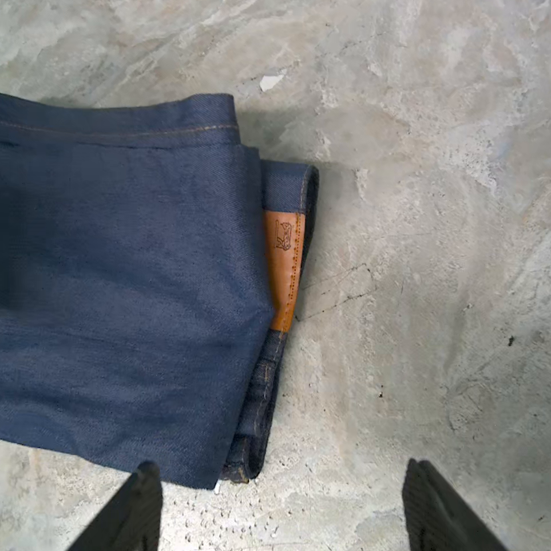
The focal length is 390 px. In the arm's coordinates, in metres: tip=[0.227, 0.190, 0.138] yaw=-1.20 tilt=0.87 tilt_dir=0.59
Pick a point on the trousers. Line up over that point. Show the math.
Trousers: at (97, 281)
Where the gripper would land: (331, 455)
Error right in the image ≈ -0.157 m
Error up in the image ≈ 0.103 m
Image right, in the arm's axes = (cos(yaw), sin(yaw)) = (cos(-1.20), sin(-1.20)) = (0.362, -0.932)
Image up, in the arm's axes = (-sin(yaw), cos(yaw)) = (0.932, 0.362)
Move = error right × image right + error up × image up = -0.157 × (0.362, -0.932) + 0.103 × (0.932, 0.362) = (0.039, 0.184) m
Target = tip + move = (0.227, 0.190) + (0.039, 0.184) = (0.266, 0.374) m
Distance to move = √(0.039² + 0.184²) = 0.188 m
Already lined up (within 0.02 m)? 0.188 ≥ 0.02, so no
